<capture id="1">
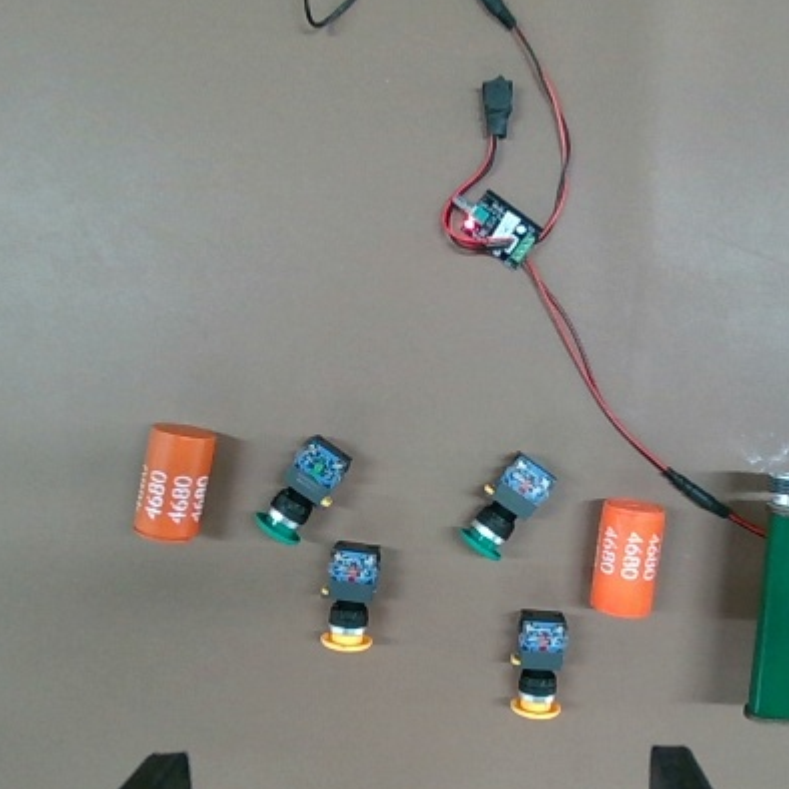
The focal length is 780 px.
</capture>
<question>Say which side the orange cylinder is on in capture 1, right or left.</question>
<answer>left</answer>
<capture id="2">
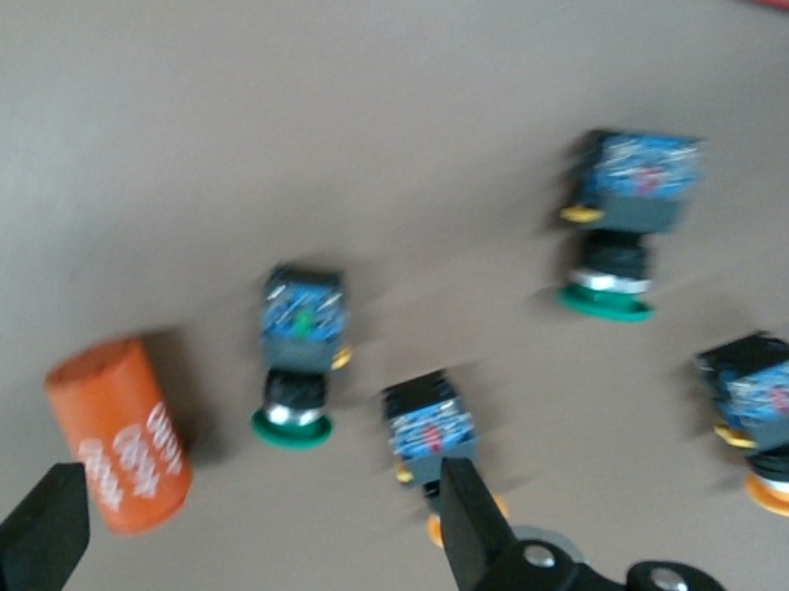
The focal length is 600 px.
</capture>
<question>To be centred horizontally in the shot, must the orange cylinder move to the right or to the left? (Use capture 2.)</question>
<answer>right</answer>
